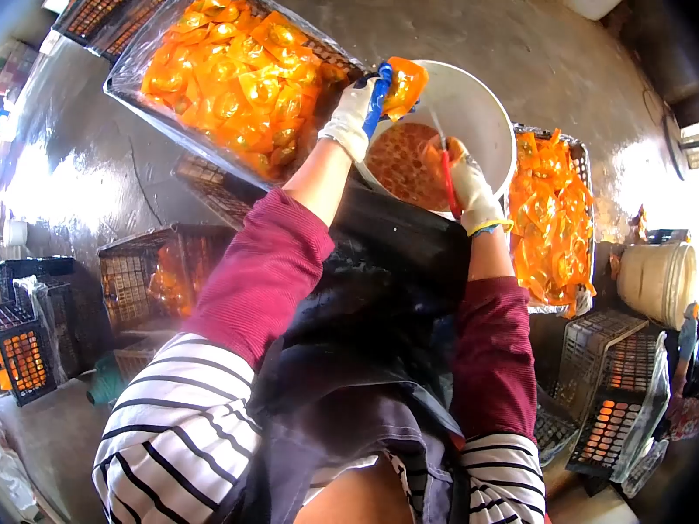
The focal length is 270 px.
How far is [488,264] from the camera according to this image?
0.299 meters

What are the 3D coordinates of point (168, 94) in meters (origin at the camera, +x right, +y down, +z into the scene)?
(-0.349, -0.330, 0.362)

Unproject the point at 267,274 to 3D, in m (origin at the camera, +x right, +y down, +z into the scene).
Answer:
(-0.077, 0.012, 0.246)

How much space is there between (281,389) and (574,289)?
722mm

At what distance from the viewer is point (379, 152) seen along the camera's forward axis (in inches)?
26.83

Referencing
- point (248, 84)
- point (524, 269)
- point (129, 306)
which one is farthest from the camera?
point (129, 306)

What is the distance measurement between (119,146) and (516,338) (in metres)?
1.535

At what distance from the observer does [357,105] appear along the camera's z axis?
29.9 cm

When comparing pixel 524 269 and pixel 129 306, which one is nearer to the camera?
pixel 524 269

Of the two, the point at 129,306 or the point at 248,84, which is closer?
the point at 248,84

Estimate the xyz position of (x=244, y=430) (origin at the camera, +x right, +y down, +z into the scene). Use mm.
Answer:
(-66, 111, 141)

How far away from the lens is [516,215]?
515 mm

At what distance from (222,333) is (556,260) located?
2.262 feet

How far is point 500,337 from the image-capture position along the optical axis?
0.851 feet

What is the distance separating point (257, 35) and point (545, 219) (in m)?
0.716

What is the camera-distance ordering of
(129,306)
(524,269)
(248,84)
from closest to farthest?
(248,84)
(524,269)
(129,306)

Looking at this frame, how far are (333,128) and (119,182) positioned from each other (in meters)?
1.133

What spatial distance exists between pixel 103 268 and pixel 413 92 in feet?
3.316

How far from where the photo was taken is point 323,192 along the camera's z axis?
1.016ft

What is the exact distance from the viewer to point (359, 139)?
0.308 m

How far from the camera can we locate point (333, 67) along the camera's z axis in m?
0.449

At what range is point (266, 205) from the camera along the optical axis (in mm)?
282
